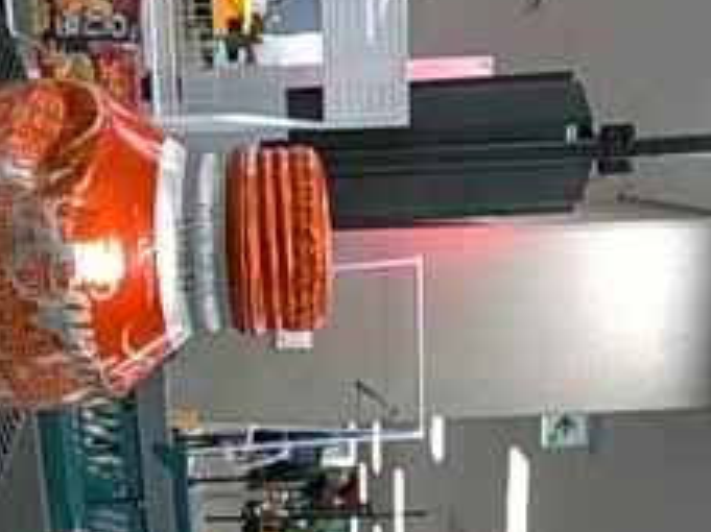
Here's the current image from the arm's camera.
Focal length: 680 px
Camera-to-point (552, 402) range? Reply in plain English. Approximately 2.57 m.
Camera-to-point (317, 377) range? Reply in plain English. Approximately 2.45 m.
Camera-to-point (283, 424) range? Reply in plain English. Approximately 2.46 m.
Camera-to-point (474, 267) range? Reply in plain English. Approximately 2.46 m.
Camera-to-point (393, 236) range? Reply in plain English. Approximately 2.41 m.
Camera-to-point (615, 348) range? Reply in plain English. Approximately 2.56 m.
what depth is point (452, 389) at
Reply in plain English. Roughly 2.53 m from the viewpoint.
